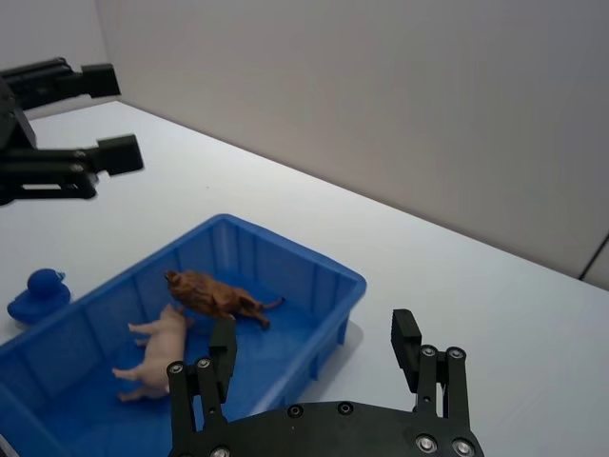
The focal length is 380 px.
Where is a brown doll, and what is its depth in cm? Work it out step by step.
Pixel: (214, 296)
Endpoints: (214, 317), (225, 283)
Size in the image = √((225 − 214)² + (317 − 283)²) = 36 px
Real size ≈ 3.2 cm
Distance from the camera = focal length × real size / size in the image = 380 × 3.2 / 36 = 33.8 cm
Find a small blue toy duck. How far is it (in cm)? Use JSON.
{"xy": [38, 294], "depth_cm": 35.2}
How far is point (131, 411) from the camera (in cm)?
29.3
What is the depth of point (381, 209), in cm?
56.0
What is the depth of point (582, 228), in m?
0.439
